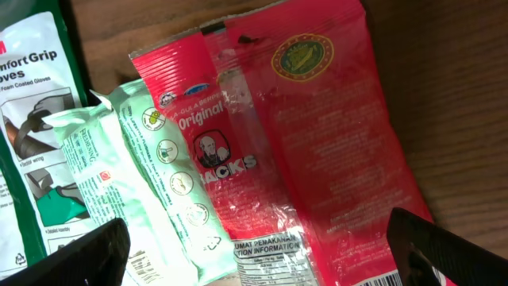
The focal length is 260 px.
**Question:** Suppose I mirror this picture across its horizontal axis. Would the barcode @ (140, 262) then appear on the right or left?
**Answer:** Left.

**Question:** Which side of the barcode do I put my fingers on to slide it farther from the gripper, left or right, in the camera view?
**Answer:** Right.

**Question:** Were this image turned on its side counterclockwise, would the red packet @ (262, 80) be shown below or above the long green package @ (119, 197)?
**Answer:** Above.

**Question:** Sliding the long green package toward the red packet @ (262, 80)? Push it left or right, as the camera sees it?
**Answer:** Right.

**Question:** Zoomed in at the bottom of this image and scrolling up, which of the long green package or the barcode comes into view first?
**Answer:** The barcode.

